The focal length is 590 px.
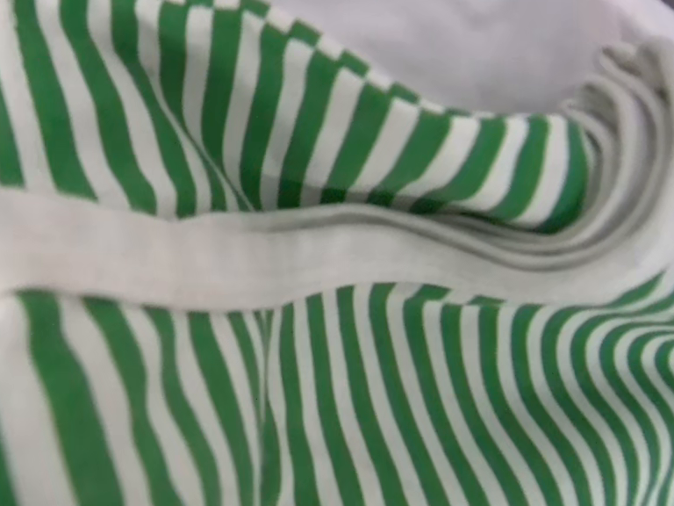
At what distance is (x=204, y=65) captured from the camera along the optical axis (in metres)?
0.107

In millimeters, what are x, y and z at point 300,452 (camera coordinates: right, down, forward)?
(-9, 39, 127)

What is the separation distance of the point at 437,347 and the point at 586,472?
5.1 centimetres

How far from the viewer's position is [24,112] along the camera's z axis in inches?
3.26

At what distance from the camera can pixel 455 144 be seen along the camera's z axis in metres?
0.116

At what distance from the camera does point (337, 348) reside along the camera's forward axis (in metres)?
0.134

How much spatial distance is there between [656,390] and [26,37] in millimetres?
171

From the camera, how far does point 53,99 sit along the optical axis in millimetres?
86

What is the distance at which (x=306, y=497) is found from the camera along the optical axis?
12.7 centimetres

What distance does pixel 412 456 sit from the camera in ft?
0.461

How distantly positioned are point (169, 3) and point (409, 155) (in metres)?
0.052

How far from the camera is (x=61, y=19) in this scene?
0.092 metres

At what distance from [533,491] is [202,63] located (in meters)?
0.120

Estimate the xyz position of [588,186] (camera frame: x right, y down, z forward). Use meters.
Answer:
(0.045, -0.012, 0.122)

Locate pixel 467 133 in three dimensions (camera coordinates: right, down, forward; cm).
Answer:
(2.3, -2.1, 11.6)

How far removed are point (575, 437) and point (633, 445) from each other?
2.0 centimetres

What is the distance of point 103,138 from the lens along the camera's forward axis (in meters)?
0.090

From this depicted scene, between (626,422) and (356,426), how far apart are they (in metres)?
0.078
